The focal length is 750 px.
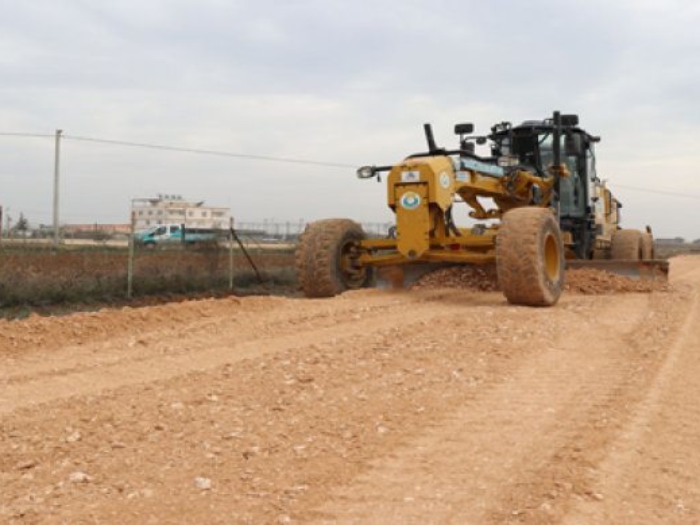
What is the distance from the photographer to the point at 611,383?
605 centimetres

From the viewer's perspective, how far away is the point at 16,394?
5.63 meters

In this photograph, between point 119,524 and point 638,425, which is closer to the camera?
point 119,524

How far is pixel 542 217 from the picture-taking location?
11.0 meters

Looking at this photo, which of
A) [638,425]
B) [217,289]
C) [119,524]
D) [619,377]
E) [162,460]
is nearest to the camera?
[119,524]

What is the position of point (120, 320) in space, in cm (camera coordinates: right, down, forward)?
(-274, 69, 908)

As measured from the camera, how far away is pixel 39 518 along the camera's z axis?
329cm

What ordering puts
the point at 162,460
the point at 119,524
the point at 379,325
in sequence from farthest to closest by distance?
1. the point at 379,325
2. the point at 162,460
3. the point at 119,524

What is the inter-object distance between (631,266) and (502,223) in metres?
4.49

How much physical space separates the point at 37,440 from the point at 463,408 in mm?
2732

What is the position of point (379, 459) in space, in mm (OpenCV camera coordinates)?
(165, 1087, 4146)

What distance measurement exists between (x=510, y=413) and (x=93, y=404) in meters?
2.85

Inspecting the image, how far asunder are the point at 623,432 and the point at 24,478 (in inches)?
135

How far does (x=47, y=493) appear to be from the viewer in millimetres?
3578

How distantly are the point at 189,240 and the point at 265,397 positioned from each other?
1532cm

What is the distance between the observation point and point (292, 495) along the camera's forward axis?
11.8 ft

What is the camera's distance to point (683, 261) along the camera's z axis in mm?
44801

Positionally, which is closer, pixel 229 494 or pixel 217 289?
pixel 229 494

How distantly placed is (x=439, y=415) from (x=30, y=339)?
4875 mm

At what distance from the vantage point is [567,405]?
532 cm

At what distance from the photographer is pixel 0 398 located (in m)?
5.51

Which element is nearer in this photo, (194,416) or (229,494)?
(229,494)

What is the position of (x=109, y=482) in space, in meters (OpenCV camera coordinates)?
(-1.18, 1.08, 3.72)
